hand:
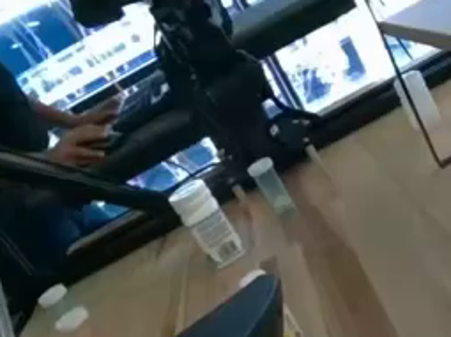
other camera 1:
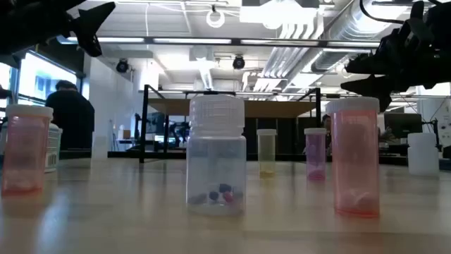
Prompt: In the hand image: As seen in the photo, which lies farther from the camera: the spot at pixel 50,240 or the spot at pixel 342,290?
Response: the spot at pixel 50,240

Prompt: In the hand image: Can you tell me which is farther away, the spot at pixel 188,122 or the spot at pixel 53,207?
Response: the spot at pixel 188,122

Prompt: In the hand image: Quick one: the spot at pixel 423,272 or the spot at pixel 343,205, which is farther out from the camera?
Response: the spot at pixel 343,205

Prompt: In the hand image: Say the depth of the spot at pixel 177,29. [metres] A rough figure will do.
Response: about 0.64 m

